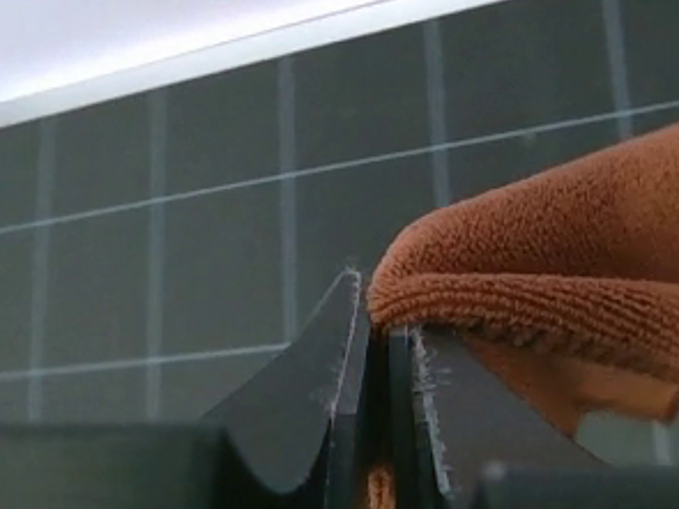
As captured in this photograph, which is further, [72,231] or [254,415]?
[72,231]

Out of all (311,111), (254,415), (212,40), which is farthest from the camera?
(212,40)

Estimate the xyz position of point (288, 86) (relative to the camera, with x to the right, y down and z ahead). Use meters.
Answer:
(-0.033, -0.110, 0.587)

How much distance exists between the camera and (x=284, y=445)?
7.9 centimetres

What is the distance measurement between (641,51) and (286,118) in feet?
0.743

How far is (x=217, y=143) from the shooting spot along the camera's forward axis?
0.607 meters

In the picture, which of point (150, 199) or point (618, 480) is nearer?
point (618, 480)

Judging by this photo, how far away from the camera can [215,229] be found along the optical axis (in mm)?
597

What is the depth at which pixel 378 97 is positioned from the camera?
55.4 cm

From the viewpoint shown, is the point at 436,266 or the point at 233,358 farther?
the point at 233,358

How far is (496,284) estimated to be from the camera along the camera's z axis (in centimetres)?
12.2

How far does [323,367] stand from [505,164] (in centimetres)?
42.4

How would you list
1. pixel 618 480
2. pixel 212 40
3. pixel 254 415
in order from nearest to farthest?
pixel 618 480 < pixel 254 415 < pixel 212 40

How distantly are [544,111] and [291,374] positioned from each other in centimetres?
43.1

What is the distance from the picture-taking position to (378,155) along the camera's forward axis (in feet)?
1.797

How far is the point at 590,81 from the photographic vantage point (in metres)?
0.491

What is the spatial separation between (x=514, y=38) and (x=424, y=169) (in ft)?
0.307

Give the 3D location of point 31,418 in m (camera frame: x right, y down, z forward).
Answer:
(-0.212, 0.111, 0.644)

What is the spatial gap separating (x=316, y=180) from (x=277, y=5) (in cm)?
11.8

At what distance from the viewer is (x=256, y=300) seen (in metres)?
0.573

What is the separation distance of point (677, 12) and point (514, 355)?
0.413m

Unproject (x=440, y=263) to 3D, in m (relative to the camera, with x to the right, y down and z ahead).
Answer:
(0.015, 0.001, 0.130)

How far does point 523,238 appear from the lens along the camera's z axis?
0.136 meters
